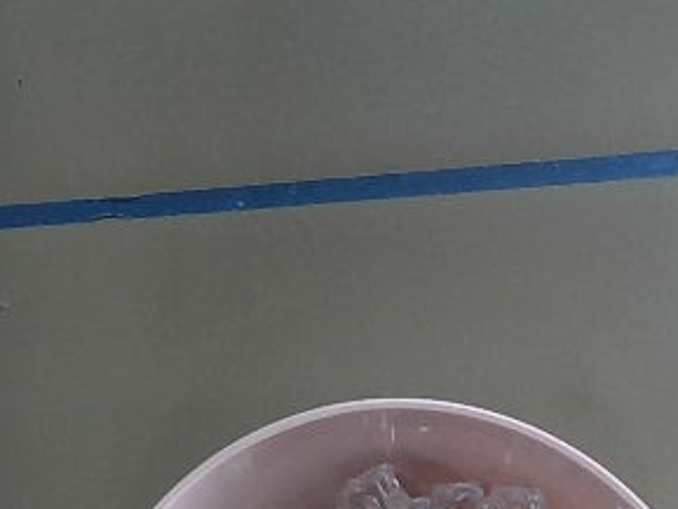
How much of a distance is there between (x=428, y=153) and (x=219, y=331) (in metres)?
0.111

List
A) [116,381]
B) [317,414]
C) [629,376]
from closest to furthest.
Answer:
[317,414], [629,376], [116,381]

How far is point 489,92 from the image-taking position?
17.48 inches

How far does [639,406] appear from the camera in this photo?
411 mm

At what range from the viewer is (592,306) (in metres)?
0.421

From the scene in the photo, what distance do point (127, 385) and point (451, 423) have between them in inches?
6.35

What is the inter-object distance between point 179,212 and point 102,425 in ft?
0.304

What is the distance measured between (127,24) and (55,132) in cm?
5.5

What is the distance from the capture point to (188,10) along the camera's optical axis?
46.9 cm

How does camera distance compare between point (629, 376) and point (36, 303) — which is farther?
point (36, 303)

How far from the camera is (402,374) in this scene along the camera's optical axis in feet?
1.398

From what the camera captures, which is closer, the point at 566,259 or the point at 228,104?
the point at 566,259

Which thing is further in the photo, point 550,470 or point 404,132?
point 404,132

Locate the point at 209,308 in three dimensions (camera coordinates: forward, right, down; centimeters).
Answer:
(44.2, -5.2, 2.2)

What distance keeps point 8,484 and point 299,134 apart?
0.608 feet

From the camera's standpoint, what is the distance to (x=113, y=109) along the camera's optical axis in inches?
18.30

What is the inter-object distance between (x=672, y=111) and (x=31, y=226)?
0.869ft

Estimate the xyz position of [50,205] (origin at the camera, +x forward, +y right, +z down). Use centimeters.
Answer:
(46.0, -12.0, -2.0)

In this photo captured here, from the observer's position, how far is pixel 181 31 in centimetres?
46.8

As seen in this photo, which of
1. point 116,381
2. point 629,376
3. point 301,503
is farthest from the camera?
point 116,381

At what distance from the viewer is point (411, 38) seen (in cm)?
45.3

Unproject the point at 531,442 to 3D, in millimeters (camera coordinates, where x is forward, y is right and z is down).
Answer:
(324, 58, 57)

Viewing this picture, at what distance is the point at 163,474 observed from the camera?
43.1 centimetres
